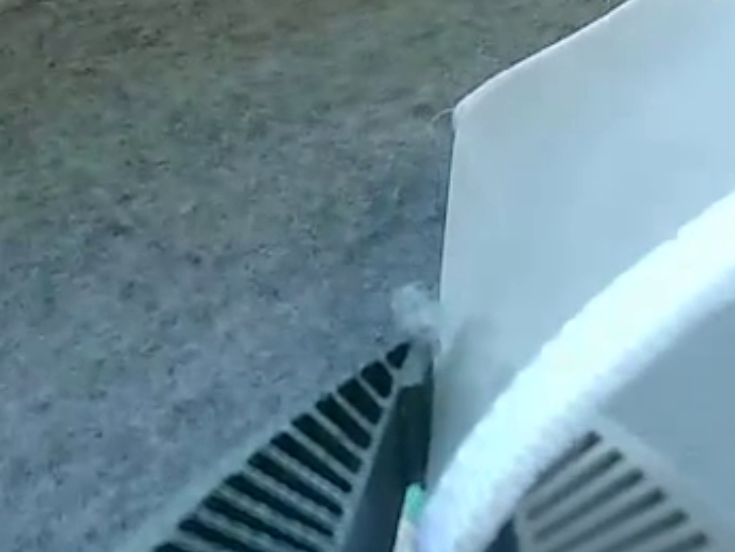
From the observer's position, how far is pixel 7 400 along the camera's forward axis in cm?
30.9

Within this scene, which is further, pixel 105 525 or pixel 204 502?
pixel 105 525

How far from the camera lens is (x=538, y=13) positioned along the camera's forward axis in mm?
377

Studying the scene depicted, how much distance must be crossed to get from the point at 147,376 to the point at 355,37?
16.7 centimetres

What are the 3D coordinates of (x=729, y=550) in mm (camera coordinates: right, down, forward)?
(32, 24, 83)

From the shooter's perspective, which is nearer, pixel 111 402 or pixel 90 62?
pixel 111 402

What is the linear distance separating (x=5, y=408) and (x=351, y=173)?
0.13 m

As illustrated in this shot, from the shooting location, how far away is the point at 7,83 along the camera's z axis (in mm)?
418

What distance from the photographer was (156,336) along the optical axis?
312mm

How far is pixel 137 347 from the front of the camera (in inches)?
12.24

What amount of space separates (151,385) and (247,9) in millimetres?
191

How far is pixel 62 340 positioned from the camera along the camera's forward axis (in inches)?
12.55

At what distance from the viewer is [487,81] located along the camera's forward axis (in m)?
0.35

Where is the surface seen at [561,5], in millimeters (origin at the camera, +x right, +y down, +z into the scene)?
(78, -110, 378)

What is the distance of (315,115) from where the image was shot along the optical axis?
364 millimetres

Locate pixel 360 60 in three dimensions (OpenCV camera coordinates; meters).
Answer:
(-0.003, -0.086, 0.380)

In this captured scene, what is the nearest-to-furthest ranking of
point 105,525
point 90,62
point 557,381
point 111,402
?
point 557,381 < point 105,525 < point 111,402 < point 90,62

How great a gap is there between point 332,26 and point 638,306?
33.4 cm

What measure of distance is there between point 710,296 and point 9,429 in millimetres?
261

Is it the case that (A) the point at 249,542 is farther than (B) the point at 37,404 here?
No

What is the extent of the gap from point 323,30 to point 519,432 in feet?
1.08

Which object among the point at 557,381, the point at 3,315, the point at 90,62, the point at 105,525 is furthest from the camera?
the point at 90,62

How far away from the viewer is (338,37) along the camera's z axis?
1.289 feet
